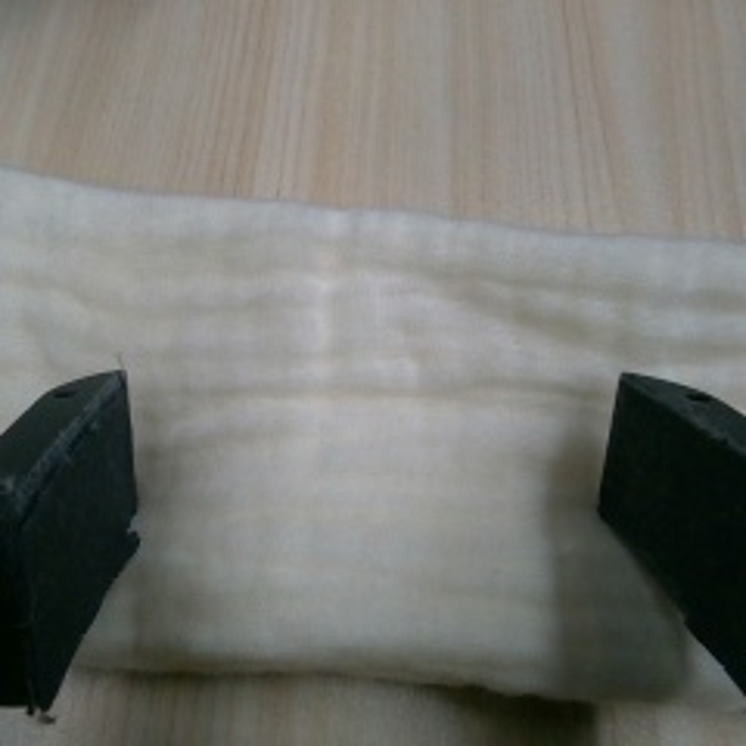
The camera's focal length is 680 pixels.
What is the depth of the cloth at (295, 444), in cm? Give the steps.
Physical size ≈ 8.2 cm
Edges: (270, 669), (322, 209)
Size in the image = sqrt((322 - 270)^2 + (669 - 209)^2) = 463 px
Depth = focal length * physical size / size in the image = 680 * 8.2 / 463 = 12.0 cm
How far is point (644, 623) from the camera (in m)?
0.103
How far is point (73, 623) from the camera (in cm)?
7.1
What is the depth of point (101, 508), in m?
0.077
